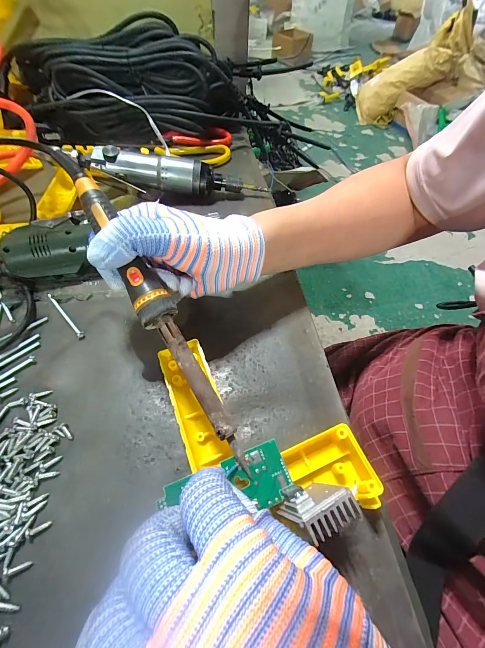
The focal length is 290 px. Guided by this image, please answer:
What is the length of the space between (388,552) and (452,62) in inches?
112.25

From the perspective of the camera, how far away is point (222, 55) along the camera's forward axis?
0.500 m

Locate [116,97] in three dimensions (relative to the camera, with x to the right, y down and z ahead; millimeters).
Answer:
(-173, -313, 406)

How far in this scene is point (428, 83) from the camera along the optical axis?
200.4 cm

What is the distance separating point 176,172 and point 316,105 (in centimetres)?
260.0

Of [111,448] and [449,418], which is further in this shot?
[449,418]

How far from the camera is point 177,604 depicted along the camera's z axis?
101mm

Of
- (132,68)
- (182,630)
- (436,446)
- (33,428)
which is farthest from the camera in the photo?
(132,68)

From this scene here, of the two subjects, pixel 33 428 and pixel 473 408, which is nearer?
pixel 33 428

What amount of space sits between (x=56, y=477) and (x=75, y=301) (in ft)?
0.506

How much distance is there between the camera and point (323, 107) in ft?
7.682

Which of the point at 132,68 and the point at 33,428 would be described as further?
the point at 132,68

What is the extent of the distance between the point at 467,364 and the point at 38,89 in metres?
0.677

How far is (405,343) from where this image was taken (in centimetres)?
36.0

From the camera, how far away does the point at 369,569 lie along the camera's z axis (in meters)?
0.180

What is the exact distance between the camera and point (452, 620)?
0.246 metres

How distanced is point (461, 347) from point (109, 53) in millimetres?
581

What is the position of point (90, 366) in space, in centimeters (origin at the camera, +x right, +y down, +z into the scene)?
(-12.7, 3.5, 24.7)

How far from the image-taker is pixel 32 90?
45.2 centimetres

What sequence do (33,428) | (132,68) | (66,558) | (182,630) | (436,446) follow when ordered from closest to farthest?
(182,630) → (66,558) → (33,428) → (436,446) → (132,68)

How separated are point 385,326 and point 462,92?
178.1 centimetres

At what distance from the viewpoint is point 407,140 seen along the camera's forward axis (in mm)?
2127

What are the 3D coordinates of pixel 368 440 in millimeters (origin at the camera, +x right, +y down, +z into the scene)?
(133, 123, 311)
